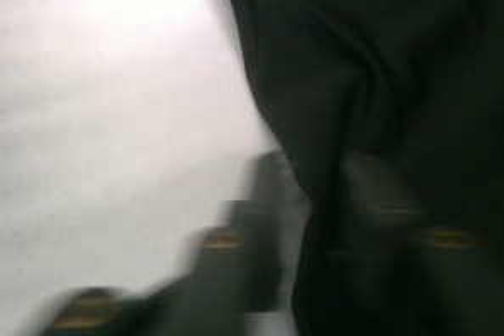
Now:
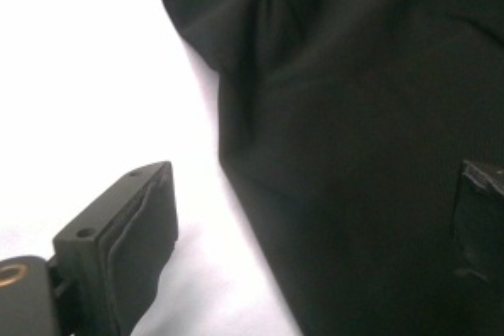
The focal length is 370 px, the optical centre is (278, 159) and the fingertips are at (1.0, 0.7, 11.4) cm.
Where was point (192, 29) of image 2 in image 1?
[276, 110]
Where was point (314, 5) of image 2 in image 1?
[420, 99]
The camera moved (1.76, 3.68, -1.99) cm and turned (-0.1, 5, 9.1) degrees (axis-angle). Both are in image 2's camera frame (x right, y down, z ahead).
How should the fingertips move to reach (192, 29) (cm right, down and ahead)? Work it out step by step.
In image 1: (276, 110)
Lens distortion: small
Corrected for the turn = (276, 110) rotated by (0.1, -5, -9.1) degrees = (236, 113)
Shift in y = 113 - 29 = 84 px
Pixels from centre = 113 - 159 = -46 px
Depth = (focal length * move down - pixels from centre * move ahead) / shift = (370 * 3.68 - (-46) * (-1.99)) / 84 = (1361.6 - 91.54) / 84 = 1270.06 / 84 = 15.1 cm
Right of the camera = (x - centre x) * depth / focal length = (192 - 278) * 15.1 / 370 = -3.5 cm
Down from the camera = (y - centre y) * depth / focal length = (29 - 159) * 15.1 / 370 = -5.3 cm
Offset = (right, down, depth) - fingertips = (-3.5, -5.3, 15.1) - (1.0, 0.7, 11.4) = (-4.5, -6.0, 3.7) cm
Would the fingertips close on that exact spot? no
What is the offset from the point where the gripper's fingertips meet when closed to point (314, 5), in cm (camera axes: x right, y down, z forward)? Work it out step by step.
In image 1: (420, 99)
Lens distortion: small
Corrected for the turn = (420, 99) rotated by (0.1, -5, -9.1) degrees = (373, 81)
Shift in y = 81 - 5 = 76 px
Pixels from centre = 81 - 159 = -78 px
Depth = (focal length * move down - pixels from centre * move ahead) / shift = (370 * 3.68 - (-78) * (-1.99)) / 76 = (1361.6 - 155.22) / 76 = 1206.38 / 76 = 15.9 cm
Right of the camera = (x - centre x) * depth / focal length = (314 - 278) * 15.9 / 370 = 1.5 cm
Down from the camera = (y - centre y) * depth / focal length = (5 - 159) * 15.9 / 370 = -6.6 cm
Offset = (right, down, depth) - fingertips = (1.5, -6.6, 15.9) - (1.0, 0.7, 11.4) = (0.5, -7.3, 4.5) cm
Would the fingertips close on that exact spot? no
